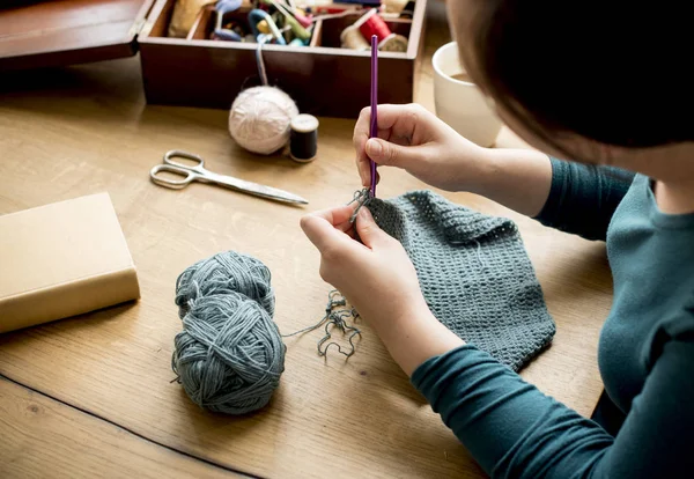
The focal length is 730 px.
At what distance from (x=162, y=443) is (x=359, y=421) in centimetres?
18

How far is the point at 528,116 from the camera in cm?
47

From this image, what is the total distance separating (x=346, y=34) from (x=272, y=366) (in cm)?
60

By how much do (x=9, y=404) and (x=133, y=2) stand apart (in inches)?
26.3

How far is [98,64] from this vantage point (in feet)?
3.78

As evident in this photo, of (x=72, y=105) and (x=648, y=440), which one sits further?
(x=72, y=105)

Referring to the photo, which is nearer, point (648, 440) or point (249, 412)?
point (648, 440)

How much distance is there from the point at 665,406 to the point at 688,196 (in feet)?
0.58

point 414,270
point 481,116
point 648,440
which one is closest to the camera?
point 648,440

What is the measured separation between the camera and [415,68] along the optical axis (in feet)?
3.38

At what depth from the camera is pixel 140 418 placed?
690 millimetres

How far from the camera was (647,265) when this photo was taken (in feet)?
1.99

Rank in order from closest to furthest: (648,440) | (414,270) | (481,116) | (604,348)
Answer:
(648,440), (604,348), (414,270), (481,116)

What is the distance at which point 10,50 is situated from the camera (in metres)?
1.04

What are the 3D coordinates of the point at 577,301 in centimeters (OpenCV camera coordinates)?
(25, 7, 80)

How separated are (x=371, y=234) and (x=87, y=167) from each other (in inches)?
17.2

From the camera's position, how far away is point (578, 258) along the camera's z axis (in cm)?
85

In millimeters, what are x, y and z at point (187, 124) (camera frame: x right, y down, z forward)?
(-228, -165, 1049)

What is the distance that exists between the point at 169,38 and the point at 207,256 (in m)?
0.37

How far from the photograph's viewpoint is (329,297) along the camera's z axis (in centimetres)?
81

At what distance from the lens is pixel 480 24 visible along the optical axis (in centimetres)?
43

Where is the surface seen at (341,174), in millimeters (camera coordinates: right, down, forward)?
(-7, -87, 968)

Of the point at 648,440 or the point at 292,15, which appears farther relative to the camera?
the point at 292,15
